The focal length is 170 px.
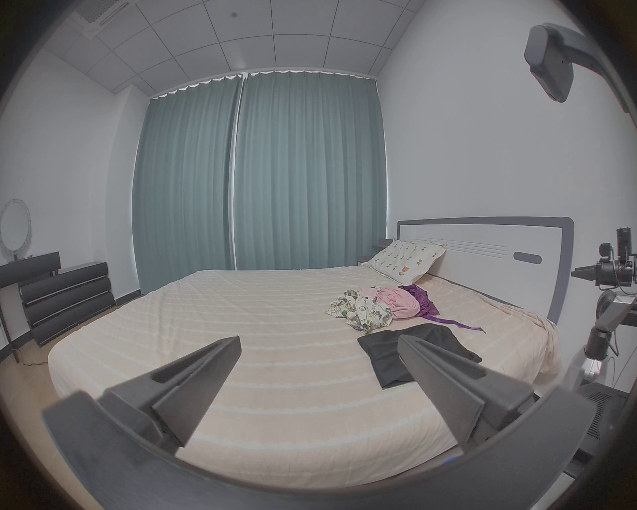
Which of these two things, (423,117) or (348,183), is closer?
(423,117)

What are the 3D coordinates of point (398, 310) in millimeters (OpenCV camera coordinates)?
(329, 226, 648)

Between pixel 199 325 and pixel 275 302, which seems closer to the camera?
pixel 199 325

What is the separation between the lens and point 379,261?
1.502 metres

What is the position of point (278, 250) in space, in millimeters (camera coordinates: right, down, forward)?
(-433, -57, 1890)

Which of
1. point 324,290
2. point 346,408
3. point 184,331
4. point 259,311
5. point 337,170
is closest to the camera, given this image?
point 346,408

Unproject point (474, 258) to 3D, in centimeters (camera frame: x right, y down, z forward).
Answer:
(93.2, 2.1, 80.6)

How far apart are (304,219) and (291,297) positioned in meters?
1.137

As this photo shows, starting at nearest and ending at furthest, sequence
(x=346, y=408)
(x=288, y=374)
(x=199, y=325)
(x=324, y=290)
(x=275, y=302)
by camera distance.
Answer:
(x=346, y=408) → (x=288, y=374) → (x=199, y=325) → (x=275, y=302) → (x=324, y=290)

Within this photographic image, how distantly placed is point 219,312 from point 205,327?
0.137m

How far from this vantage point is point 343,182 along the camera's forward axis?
1.861 meters

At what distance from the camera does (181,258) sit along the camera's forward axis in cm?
173.9

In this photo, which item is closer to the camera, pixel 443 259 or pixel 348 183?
pixel 443 259

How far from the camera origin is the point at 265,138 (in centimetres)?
168.0

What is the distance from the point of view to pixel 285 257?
1908mm

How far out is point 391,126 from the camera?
63.15 inches

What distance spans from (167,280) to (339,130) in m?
2.808

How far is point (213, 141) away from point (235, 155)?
372 mm

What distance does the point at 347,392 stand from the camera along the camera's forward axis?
1.094 feet

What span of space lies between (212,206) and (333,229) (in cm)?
139.2

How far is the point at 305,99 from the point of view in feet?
5.407

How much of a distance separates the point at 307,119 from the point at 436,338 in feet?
7.531

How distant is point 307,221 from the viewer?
1.882m
